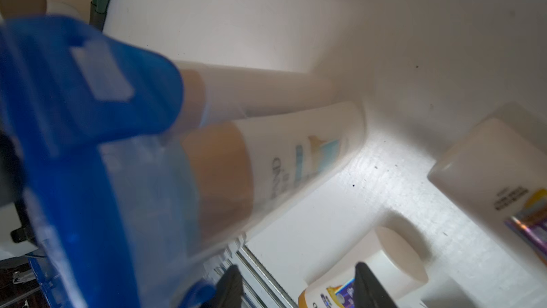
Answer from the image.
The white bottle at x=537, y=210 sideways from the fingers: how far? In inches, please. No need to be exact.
right: 4
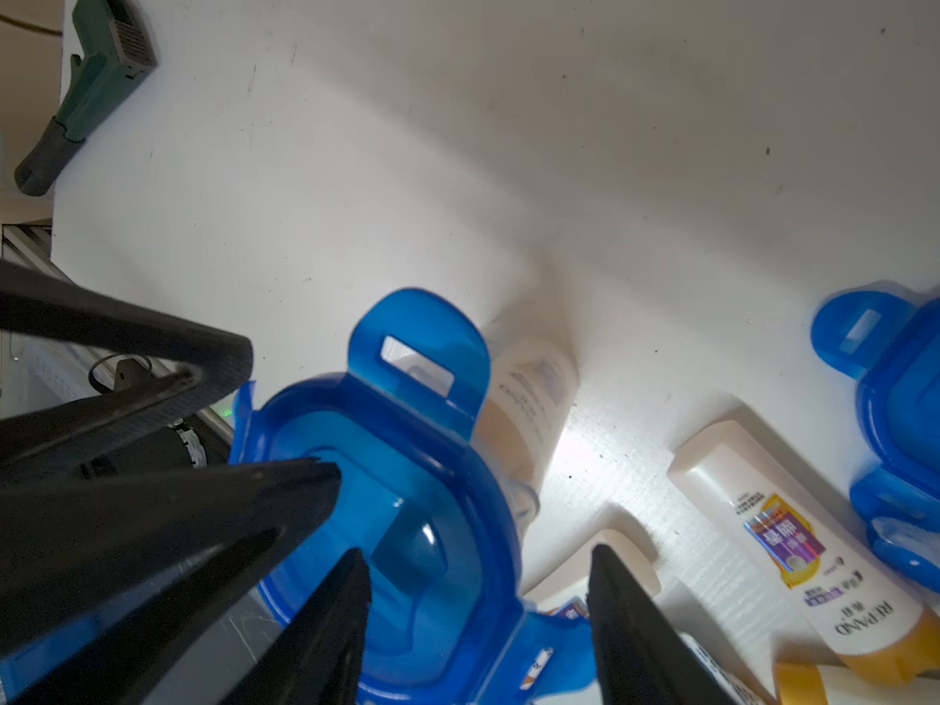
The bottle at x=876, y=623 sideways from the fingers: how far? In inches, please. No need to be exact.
right: 7
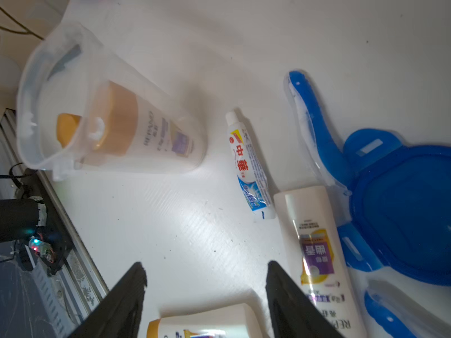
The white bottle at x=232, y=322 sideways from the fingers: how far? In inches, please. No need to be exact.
right: 1
